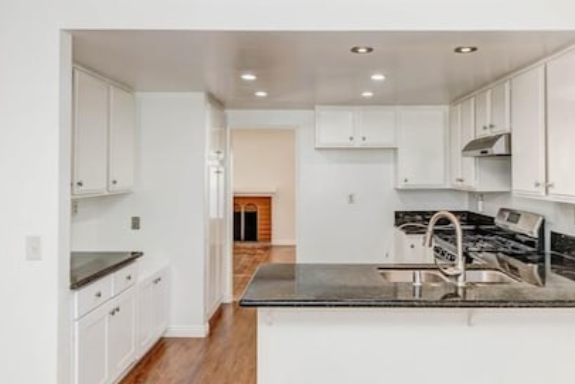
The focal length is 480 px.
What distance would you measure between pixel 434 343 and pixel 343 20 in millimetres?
1689

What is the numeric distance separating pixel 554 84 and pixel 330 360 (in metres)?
2.02

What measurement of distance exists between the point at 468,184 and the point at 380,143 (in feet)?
3.48

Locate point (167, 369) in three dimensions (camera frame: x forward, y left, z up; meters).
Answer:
(3.70, 0.90, -1.33)

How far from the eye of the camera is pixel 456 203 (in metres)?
5.31

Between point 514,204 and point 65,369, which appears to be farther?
point 514,204

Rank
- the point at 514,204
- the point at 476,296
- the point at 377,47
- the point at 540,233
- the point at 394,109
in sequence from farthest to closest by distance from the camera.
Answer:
the point at 394,109, the point at 514,204, the point at 540,233, the point at 377,47, the point at 476,296

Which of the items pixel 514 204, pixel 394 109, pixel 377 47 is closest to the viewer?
pixel 377 47

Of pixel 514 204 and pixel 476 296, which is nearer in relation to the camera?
pixel 476 296

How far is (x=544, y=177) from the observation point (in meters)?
2.83

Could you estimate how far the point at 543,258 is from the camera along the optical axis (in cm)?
326

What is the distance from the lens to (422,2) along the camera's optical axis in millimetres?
2329

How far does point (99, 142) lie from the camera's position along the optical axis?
3554 mm

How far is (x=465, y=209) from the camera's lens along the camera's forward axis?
5.27 metres

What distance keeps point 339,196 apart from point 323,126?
2.82 ft

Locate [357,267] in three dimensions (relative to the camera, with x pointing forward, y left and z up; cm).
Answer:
(294, -43, -46)

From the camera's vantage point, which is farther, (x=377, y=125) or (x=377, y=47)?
(x=377, y=125)

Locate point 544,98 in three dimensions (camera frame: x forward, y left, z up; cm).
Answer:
(284, -156, 57)

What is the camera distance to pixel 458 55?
2.91m

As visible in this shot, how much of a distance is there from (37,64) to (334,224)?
3.67 m

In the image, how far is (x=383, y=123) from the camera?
16.7ft

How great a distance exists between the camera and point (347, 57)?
9.71 feet

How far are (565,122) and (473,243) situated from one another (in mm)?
1551
